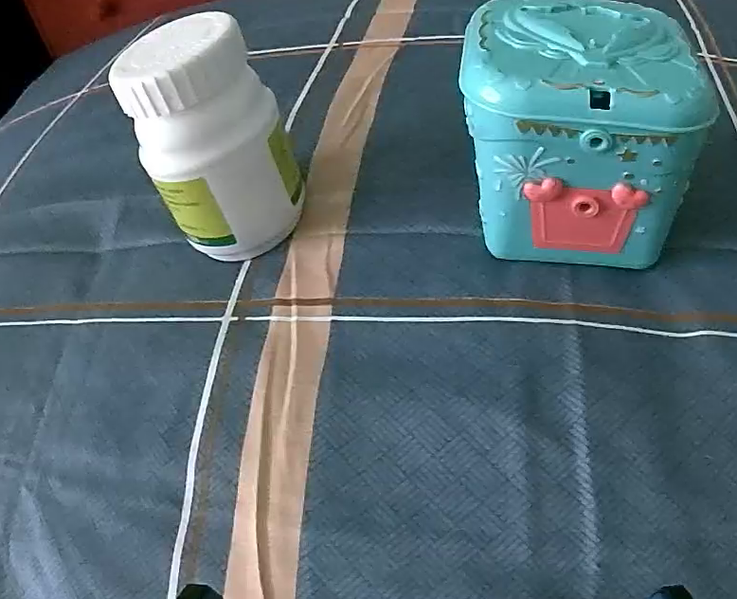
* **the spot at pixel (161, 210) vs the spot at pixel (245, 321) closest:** the spot at pixel (245, 321)
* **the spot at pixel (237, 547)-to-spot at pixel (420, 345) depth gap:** 3.2 centimetres
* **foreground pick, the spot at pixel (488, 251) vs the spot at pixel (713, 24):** the spot at pixel (488, 251)
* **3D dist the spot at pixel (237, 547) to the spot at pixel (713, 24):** 42.9 centimetres
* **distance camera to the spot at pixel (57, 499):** 19.7 centimetres
